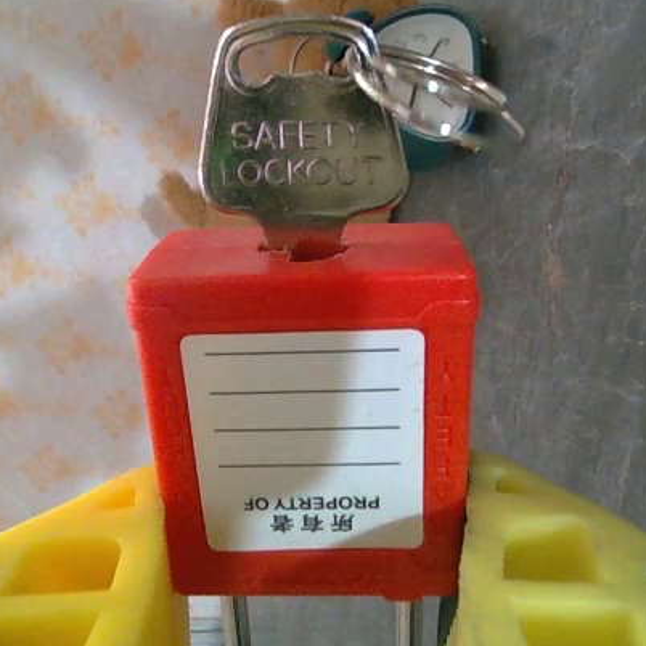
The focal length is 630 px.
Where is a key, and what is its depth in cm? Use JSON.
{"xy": [301, 153], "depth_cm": 7.4}
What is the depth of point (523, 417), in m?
0.30
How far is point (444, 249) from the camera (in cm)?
7.5
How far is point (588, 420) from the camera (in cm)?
26.3
